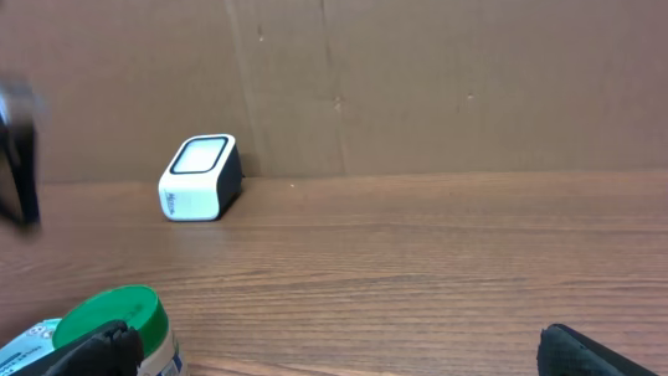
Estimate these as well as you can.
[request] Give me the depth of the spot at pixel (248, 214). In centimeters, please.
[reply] 57.7 centimeters.
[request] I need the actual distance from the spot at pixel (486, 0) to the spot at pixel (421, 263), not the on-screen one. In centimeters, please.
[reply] 34.5 centimeters.
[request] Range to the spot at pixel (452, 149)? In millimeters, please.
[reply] 600 millimeters.
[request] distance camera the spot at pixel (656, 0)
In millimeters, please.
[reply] 463 millimeters.
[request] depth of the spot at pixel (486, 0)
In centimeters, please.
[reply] 50.6 centimeters.
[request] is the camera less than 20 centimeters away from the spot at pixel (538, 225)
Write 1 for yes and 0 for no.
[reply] 0
